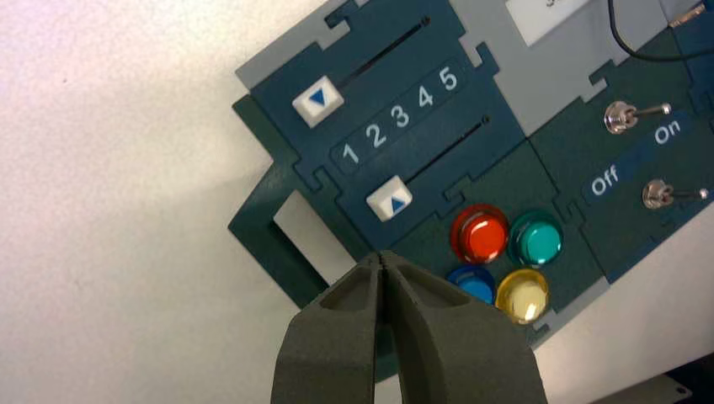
**Question:** Edge to edge, how wide is the small white plastic bottom slider near x=390, y=198?
**Answer:** 0.019 meters

